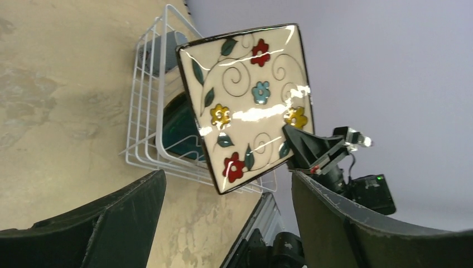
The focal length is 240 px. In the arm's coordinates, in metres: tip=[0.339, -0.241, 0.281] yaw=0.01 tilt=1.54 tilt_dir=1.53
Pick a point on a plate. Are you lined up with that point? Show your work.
Plate: at (242, 67)
Spot straight below the gripper: (27, 239)
Gap right in the picture ≈ 0.065 m
Gap up in the picture ≈ 0.208 m
Picture right, in the arm's axes = (cos(yaw), sin(yaw)) = (cos(0.01), sin(0.01)) = (1.000, 0.010)
Picture up, in the arm's axes = (-sin(yaw), cos(yaw)) = (-0.010, 1.000)
Move = gap right × picture right + gap up × picture up = 0.065 × (1.000, 0.010) + 0.208 × (-0.010, 1.000) = (0.063, 0.209) m
Goal = tip + move = (0.339, -0.241) + (0.063, 0.209) = (0.402, -0.032) m
Distance to move = √(0.063² + 0.209²) = 0.218 m
Lined up (within 0.02 m)? 0.218 ≥ 0.02, so no
